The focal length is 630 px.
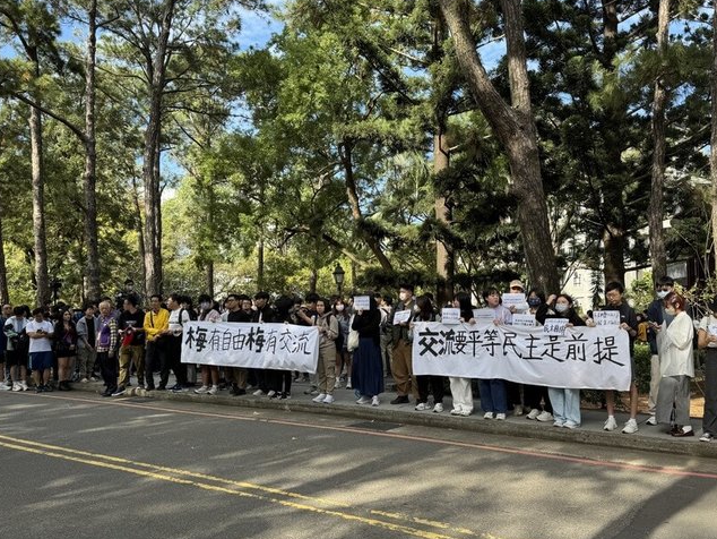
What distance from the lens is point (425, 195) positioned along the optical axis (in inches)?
768

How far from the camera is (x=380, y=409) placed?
31.4 feet

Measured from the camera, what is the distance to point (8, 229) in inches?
1328

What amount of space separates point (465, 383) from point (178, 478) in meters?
4.58

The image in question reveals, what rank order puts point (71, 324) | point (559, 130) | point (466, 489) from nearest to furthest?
point (466, 489) → point (71, 324) → point (559, 130)

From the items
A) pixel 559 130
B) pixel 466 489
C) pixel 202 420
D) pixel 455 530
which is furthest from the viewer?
pixel 559 130

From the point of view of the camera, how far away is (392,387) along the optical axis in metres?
12.0

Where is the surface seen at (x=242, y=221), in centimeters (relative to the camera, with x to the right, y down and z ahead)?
(-405, -168, 2229)

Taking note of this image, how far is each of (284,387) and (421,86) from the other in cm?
950

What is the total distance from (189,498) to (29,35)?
57.9ft

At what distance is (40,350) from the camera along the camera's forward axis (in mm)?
13728

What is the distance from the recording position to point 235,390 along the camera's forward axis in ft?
38.7

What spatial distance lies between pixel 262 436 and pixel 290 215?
14.2 meters

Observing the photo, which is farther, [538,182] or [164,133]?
[164,133]

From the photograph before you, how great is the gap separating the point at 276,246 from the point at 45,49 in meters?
12.8

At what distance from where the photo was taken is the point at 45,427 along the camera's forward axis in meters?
9.16

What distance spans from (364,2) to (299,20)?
7.10 feet

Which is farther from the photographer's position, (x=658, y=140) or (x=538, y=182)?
(x=658, y=140)

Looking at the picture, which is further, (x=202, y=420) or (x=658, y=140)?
(x=658, y=140)

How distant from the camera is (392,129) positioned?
16298mm

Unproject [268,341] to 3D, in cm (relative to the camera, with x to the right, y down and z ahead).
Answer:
(-162, 130, 1141)

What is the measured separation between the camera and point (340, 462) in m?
6.71

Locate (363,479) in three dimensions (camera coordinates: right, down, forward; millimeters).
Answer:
(51, 2035, 6026)
